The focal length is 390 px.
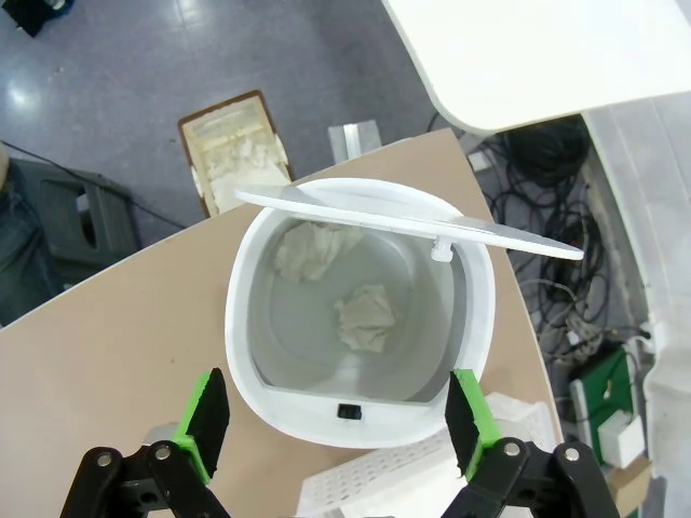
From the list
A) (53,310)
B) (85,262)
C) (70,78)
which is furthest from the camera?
(70,78)

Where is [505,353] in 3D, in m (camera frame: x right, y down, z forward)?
(0.145, 0.077, 0.332)

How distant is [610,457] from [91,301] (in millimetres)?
1499

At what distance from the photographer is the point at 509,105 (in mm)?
341

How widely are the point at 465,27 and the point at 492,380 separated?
0.352 meters

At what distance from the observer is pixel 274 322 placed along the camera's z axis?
0.298 m

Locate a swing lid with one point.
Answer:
(405, 221)

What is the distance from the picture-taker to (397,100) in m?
1.226

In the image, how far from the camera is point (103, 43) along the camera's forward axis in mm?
1120

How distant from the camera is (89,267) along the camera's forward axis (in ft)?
2.392

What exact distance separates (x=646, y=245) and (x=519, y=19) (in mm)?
1226

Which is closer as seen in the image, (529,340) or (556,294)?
(529,340)

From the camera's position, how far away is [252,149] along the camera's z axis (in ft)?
3.633

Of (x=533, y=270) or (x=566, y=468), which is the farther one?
(x=533, y=270)

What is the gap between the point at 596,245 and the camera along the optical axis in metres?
1.272

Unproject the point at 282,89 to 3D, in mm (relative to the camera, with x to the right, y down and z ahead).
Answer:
(-209, -591, 1189)

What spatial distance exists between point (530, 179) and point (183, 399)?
130.5 centimetres

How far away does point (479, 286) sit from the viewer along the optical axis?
0.637 ft
